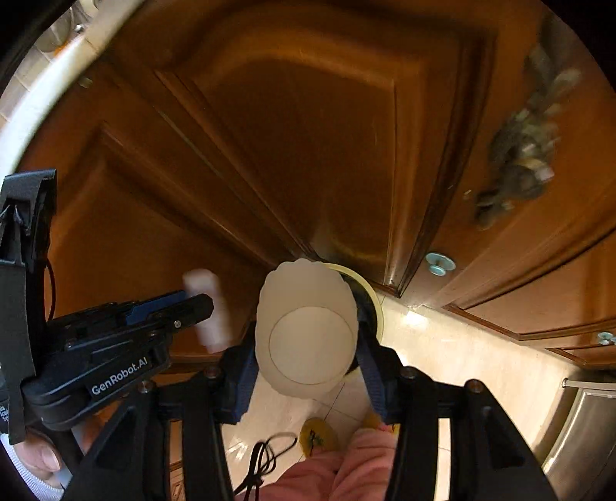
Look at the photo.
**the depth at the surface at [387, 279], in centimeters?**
46.0 centimeters or so.

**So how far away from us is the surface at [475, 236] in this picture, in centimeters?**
Maybe 16.2 centimeters.

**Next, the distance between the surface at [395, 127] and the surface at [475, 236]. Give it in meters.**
Roughly 0.114 meters.

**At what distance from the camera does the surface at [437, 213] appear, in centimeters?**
Depth: 17.4 centimeters.

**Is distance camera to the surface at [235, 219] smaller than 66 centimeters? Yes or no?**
Yes

